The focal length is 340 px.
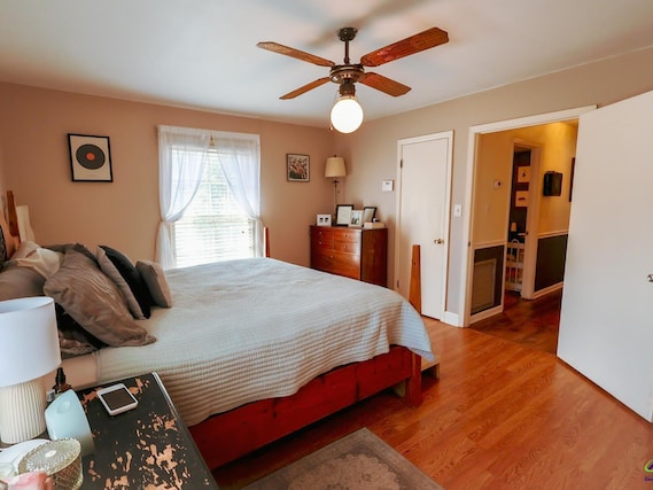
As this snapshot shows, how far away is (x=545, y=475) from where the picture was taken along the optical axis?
176cm

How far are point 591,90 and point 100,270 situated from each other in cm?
362

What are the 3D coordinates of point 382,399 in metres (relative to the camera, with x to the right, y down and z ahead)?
(0.38, 1.06, 2.38)

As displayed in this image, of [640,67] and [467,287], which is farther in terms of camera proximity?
[467,287]

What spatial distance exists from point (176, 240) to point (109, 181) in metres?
0.89

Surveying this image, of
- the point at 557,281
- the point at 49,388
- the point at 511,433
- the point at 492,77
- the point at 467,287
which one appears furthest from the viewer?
the point at 557,281

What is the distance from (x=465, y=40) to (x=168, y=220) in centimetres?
320

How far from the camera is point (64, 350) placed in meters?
1.33

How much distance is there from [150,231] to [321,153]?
2.53 metres

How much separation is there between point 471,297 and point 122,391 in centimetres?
347

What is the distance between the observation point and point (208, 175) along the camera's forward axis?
3.98m

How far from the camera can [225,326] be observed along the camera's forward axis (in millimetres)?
1668

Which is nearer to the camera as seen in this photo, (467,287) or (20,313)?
(20,313)

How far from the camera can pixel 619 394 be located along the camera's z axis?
2378 millimetres

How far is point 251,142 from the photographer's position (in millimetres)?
4210

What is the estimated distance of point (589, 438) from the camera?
6.65 feet

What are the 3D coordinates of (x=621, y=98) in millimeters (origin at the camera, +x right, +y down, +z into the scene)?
(2119, -1058, 2575)

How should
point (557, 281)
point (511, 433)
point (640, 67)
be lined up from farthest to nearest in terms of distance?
point (557, 281) → point (640, 67) → point (511, 433)

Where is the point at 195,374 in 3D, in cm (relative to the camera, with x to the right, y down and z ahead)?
(-56, 55, 144)

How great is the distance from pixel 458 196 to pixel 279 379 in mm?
2798

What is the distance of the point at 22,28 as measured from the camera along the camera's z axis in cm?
198

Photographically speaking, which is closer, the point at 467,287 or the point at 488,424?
the point at 488,424

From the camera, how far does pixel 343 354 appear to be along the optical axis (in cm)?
194
